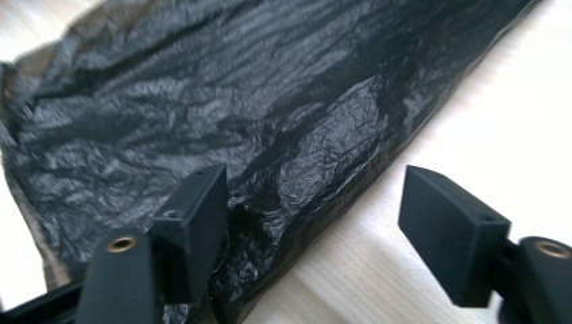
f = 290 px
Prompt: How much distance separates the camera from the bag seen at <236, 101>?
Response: Looks like 0.167 m.

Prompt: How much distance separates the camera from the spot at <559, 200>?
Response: Looks like 0.124 m.

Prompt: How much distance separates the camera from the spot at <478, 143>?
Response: Looks like 0.142 m.

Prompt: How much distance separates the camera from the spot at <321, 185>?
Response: Looks like 0.124 m.

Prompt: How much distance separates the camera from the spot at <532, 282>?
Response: Looks like 0.055 m.

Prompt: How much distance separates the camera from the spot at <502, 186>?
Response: Looks like 0.131 m.

